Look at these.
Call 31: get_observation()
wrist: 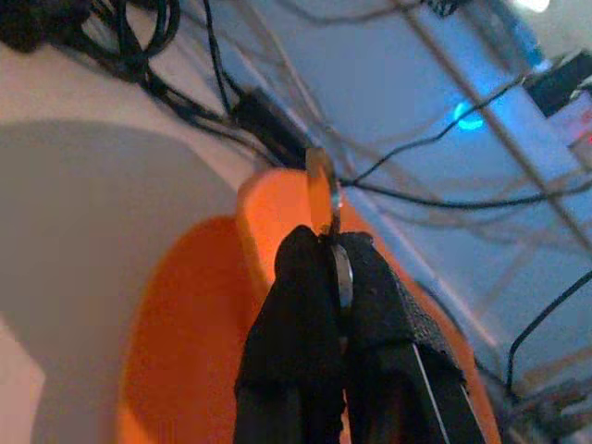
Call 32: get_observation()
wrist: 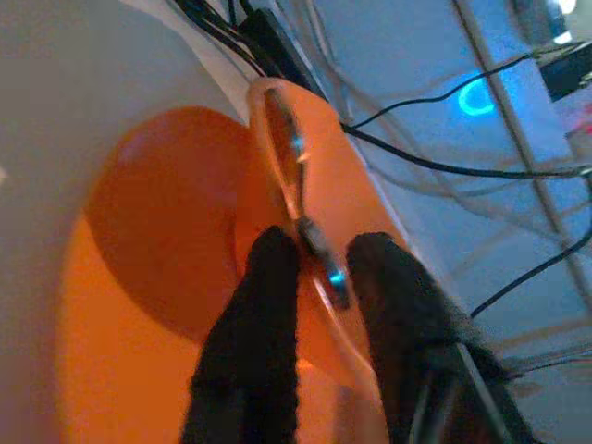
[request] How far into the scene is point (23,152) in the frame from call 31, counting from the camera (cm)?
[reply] 16.9
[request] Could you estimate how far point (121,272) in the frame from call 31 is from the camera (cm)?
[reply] 16.5
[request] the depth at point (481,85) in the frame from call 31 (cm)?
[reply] 39.7
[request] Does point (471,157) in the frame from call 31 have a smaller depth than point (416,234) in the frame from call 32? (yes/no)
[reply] Yes
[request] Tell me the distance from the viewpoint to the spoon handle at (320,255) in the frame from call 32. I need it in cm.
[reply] 9.8
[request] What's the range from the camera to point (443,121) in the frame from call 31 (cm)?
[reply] 42.2
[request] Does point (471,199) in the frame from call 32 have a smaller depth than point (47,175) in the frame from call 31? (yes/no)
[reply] No
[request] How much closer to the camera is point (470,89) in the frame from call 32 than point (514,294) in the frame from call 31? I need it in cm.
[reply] 7.4
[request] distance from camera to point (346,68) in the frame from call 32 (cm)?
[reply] 43.0
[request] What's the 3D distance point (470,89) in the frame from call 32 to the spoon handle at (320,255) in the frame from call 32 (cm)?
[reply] 39.5
